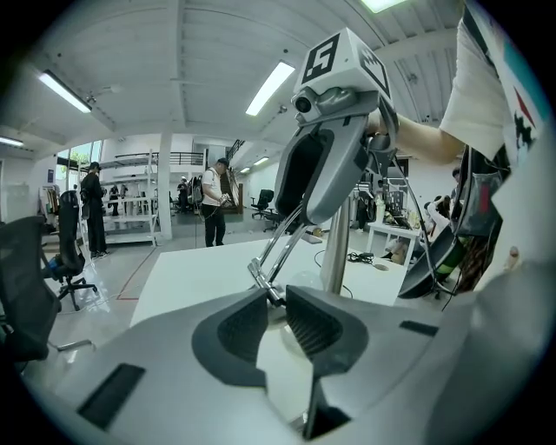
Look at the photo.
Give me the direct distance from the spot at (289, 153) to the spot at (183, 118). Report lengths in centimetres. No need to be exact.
~402 centimetres
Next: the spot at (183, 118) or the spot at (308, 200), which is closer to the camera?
the spot at (308, 200)
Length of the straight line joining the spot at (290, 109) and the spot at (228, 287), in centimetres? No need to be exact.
~361 centimetres
